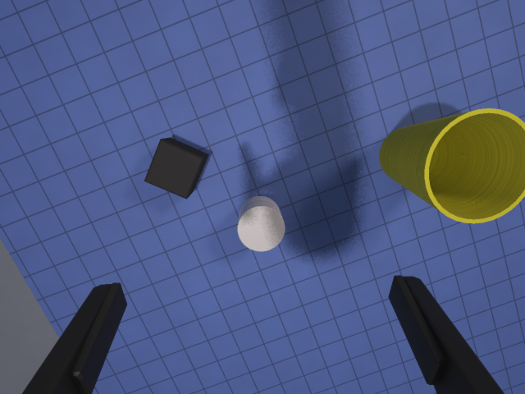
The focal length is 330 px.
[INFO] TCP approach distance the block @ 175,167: 8.1 inches.
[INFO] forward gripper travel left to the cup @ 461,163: 8.1 inches.
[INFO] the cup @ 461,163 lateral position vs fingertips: 7.3 inches to the right.
